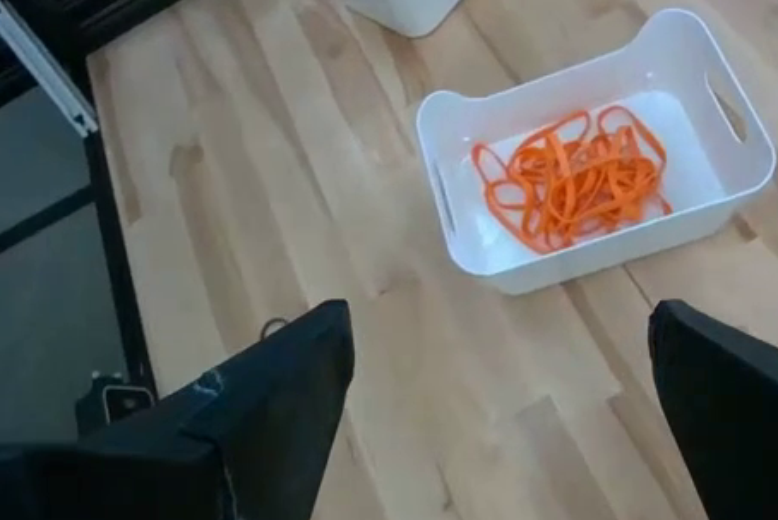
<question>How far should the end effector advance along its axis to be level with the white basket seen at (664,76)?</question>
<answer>0.329 meters.</answer>
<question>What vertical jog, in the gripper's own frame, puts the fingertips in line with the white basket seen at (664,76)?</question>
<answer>0.021 meters up.</answer>
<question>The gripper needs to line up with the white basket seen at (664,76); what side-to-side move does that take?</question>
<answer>0.140 meters right.</answer>
